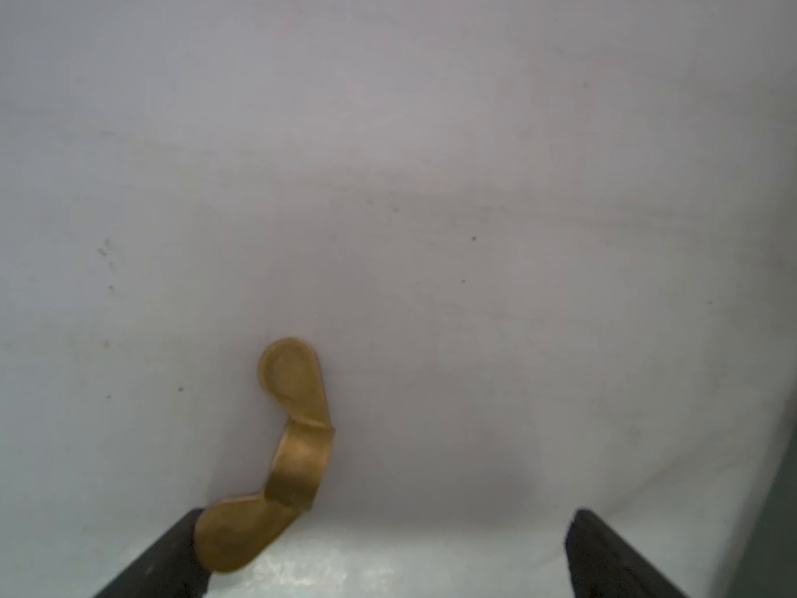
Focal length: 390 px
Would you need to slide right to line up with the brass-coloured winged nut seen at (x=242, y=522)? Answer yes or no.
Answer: No
